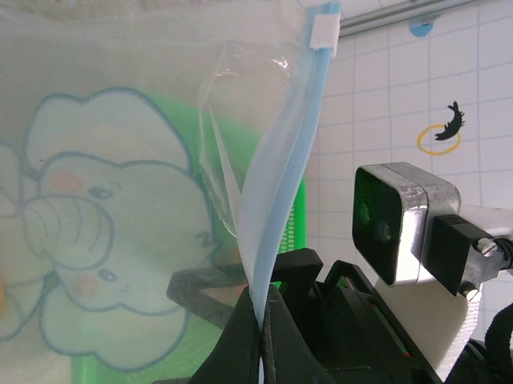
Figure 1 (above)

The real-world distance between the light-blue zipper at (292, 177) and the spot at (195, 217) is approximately 6.2 inches.
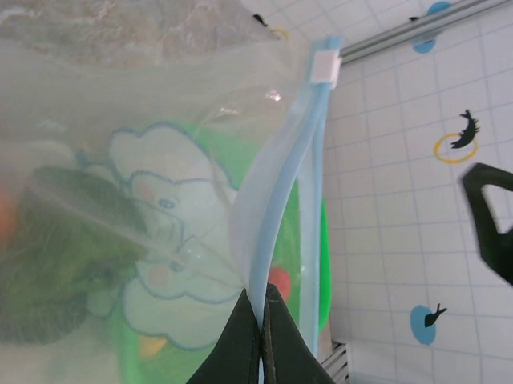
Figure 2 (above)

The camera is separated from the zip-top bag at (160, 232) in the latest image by 14.2 inches.
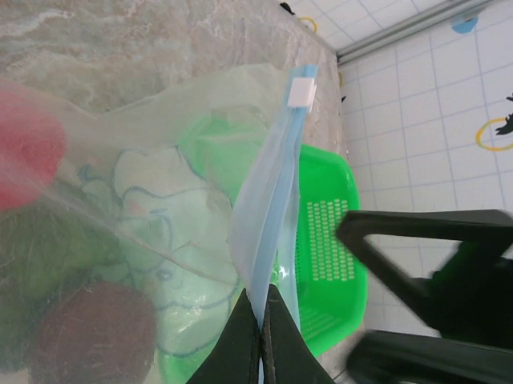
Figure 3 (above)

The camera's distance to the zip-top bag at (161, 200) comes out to 13.8 inches.
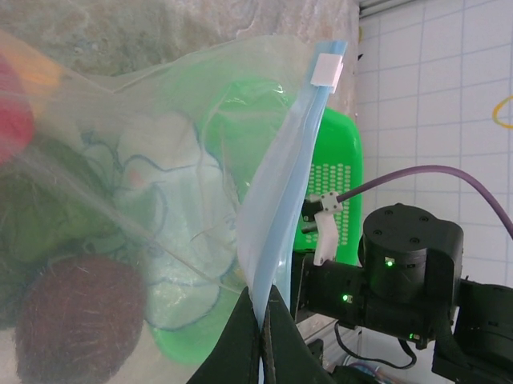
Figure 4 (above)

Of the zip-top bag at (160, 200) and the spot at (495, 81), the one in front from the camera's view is the zip-top bag at (160, 200).
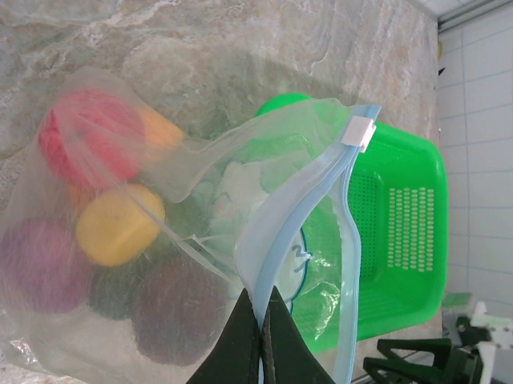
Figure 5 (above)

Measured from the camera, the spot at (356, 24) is 21.1 inches away.
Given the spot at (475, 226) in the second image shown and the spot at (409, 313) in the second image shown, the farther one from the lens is the spot at (409, 313) in the second image shown.
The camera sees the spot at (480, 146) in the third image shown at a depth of 25.5 inches.
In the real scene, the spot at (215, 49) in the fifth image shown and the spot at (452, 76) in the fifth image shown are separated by 25.6 inches, point to point.
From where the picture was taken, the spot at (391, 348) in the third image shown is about 3.1 inches away.
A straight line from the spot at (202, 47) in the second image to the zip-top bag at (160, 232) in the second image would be 12.0 inches long.
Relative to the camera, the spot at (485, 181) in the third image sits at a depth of 25.1 inches.
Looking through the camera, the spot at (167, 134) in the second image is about 15.7 inches away.
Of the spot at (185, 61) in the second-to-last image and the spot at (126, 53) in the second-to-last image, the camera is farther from the spot at (185, 61) in the second-to-last image.
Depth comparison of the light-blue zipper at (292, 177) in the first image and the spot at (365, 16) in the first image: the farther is the spot at (365, 16) in the first image.
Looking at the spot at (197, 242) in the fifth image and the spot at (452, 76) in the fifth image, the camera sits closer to the spot at (197, 242) in the fifth image.
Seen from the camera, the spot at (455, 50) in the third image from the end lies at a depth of 26.9 inches.
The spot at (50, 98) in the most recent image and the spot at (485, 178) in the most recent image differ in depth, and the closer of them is the spot at (50, 98) in the most recent image.
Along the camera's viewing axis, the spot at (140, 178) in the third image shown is 13.2 inches out.
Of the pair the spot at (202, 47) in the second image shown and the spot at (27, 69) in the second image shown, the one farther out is the spot at (202, 47) in the second image shown.
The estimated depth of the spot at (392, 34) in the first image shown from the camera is 28.4 inches.
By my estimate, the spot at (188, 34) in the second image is 18.5 inches from the camera.
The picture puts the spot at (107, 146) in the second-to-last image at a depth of 12.2 inches.
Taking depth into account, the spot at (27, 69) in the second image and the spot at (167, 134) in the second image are 6.1 inches apart.
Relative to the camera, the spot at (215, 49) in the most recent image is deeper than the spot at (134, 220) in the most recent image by 3.3 inches.
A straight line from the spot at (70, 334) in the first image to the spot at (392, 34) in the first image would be 32.3 inches long.
